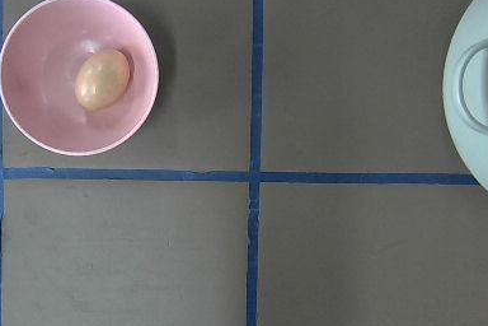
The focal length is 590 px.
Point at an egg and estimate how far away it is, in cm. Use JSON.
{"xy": [102, 79], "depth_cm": 51.1}
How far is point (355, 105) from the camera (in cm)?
53.9
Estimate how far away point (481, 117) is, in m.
0.441
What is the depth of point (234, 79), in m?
0.541
